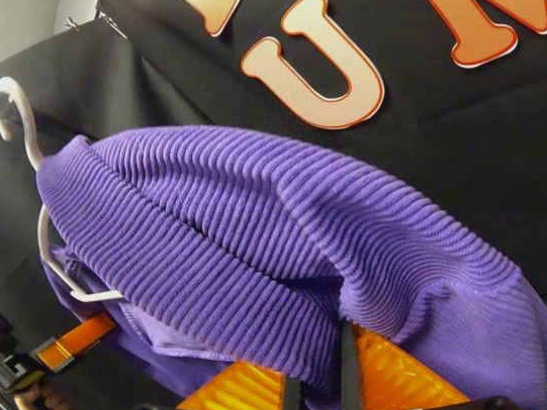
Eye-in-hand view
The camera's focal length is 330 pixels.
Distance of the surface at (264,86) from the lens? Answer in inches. 30.3 inches.
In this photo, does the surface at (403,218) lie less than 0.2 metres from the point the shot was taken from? Yes.
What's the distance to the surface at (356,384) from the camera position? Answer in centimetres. 9.1 centimetres.
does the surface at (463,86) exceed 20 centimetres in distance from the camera Yes.
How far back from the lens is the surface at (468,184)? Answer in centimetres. 62.6 centimetres.
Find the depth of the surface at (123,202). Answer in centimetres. 12.3 centimetres.
